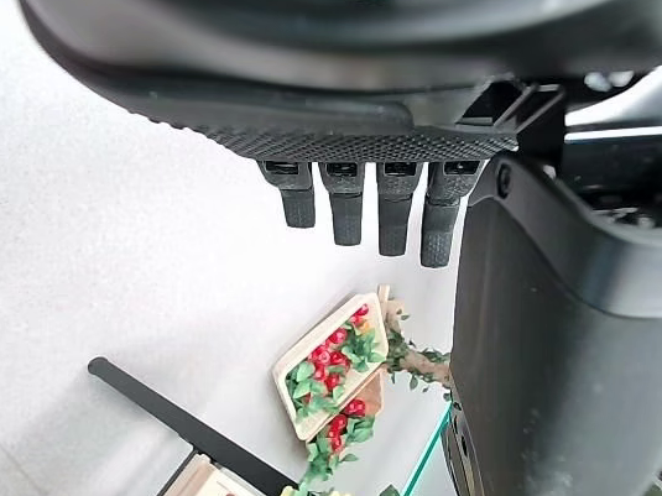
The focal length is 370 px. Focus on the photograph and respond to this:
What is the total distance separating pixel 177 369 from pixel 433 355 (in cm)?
82.7

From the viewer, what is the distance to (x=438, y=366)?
1188 mm

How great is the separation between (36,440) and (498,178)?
2.514 ft

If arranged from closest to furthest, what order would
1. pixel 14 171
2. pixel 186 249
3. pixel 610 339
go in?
pixel 610 339
pixel 14 171
pixel 186 249

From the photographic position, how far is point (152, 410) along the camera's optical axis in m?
0.52

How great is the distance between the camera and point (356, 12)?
46 mm

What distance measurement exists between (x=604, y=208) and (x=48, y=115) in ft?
2.16

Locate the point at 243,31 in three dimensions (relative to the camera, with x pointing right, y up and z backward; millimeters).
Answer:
(-10, 26, -50)

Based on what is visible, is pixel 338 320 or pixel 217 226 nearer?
pixel 217 226

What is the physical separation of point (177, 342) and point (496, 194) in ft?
2.55

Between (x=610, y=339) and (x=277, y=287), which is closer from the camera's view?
(x=610, y=339)

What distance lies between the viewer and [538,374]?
0.180 ft

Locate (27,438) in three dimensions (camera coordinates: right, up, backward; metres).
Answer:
(-0.447, -0.283, -0.581)

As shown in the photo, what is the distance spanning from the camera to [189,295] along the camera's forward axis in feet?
2.46

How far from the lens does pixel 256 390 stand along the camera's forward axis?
0.94 metres

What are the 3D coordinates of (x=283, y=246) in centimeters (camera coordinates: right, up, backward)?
(-10.9, 0.3, -92.3)

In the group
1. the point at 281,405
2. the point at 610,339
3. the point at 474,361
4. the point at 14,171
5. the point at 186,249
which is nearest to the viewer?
the point at 610,339

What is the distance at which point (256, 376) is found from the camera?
0.93m

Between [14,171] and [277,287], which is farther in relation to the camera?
[277,287]

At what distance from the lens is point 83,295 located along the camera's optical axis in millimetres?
611

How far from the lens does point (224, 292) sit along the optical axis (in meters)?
0.81

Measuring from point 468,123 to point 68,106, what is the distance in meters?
0.64
